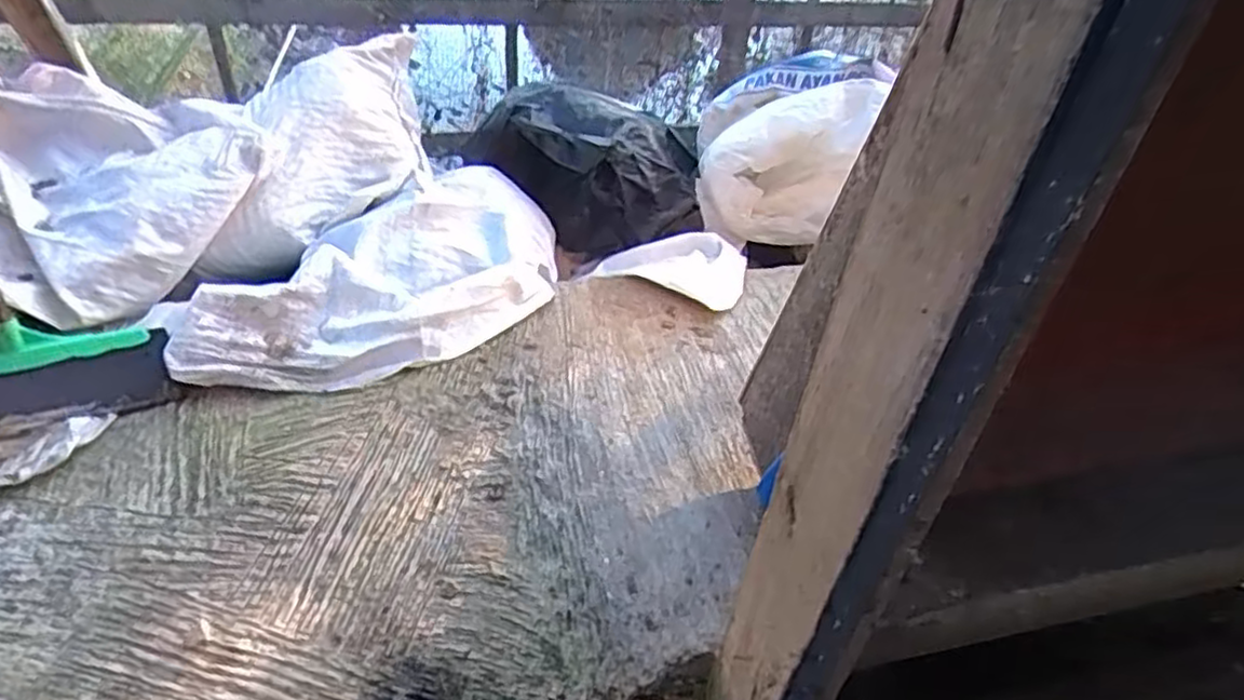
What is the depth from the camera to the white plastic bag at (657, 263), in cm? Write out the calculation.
Edges: (600, 262), (742, 295)
Actual size across the line of sight ≈ 28.6 cm
Size in the image = √((742 − 600)² + (295 − 262)²) = 146 px
Focal length ≈ 770 px
Depth = focal length × actual size / size in the image = 770 × 28.6 / 146 = 150.8 cm
